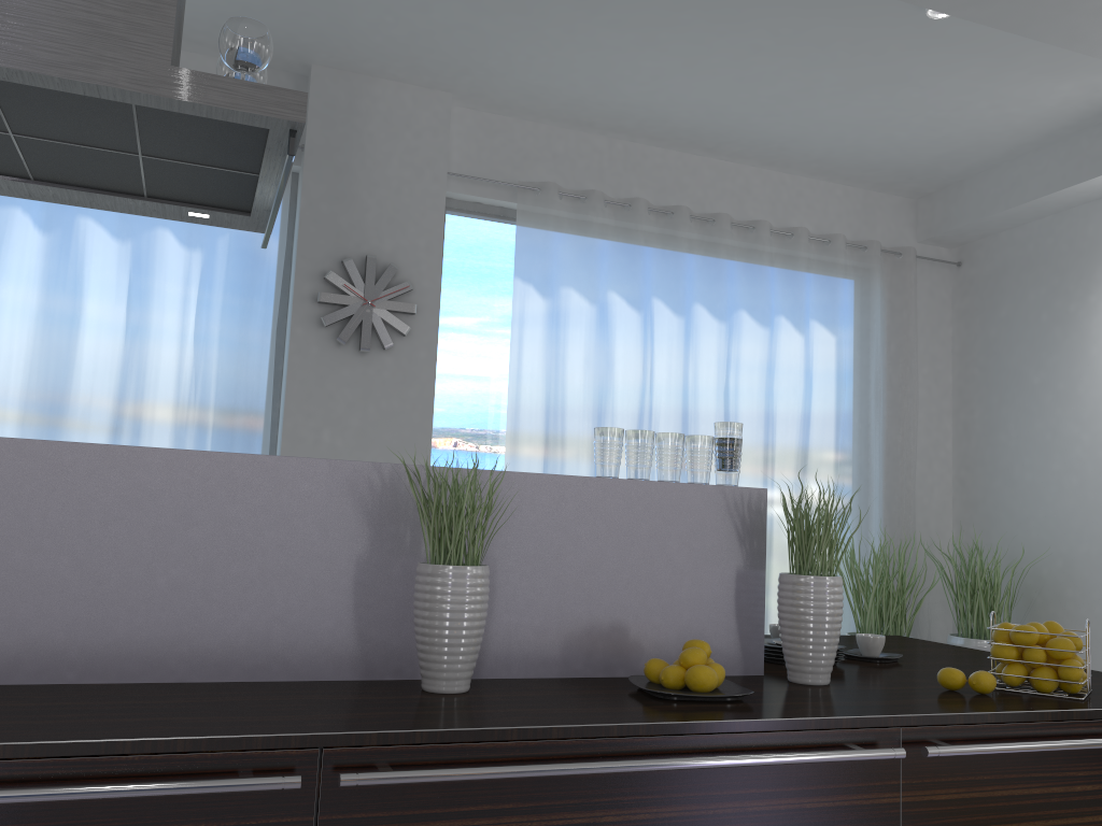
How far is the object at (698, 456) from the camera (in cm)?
233.1
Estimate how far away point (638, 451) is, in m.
2.24
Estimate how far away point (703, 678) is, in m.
1.90
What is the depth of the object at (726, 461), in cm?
235.9
